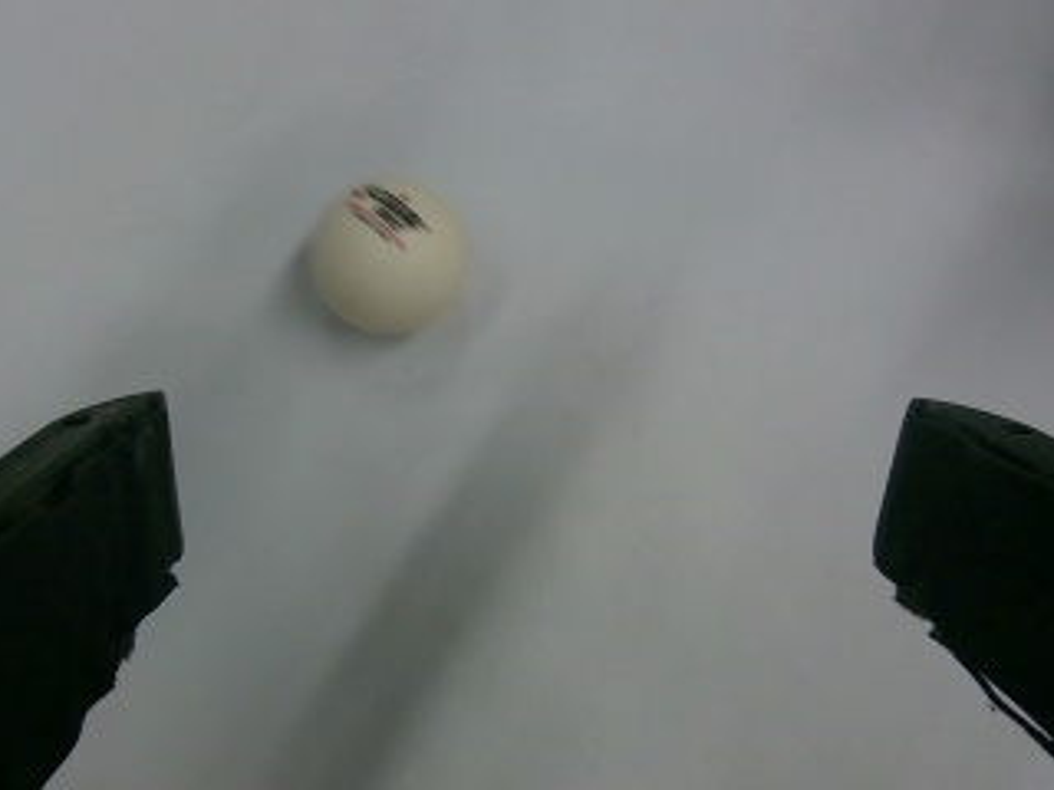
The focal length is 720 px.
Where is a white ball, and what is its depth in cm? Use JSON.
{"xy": [387, 255], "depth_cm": 16.7}
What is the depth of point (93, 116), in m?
0.210
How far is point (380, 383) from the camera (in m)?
0.198
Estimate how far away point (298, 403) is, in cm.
19.6
